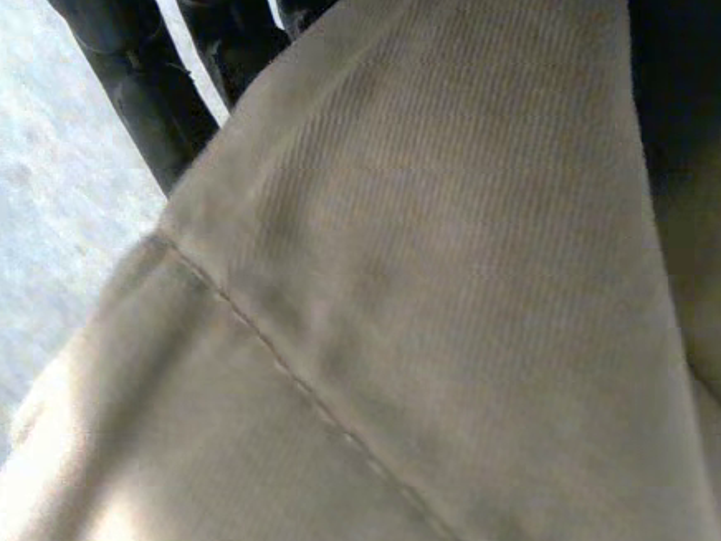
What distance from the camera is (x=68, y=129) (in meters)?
0.64

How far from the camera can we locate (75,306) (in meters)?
0.64

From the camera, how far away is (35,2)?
2.049ft

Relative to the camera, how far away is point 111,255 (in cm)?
64.9

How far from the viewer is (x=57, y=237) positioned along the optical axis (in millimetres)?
630

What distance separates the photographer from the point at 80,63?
0.64 meters

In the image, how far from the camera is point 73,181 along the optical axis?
63.6cm
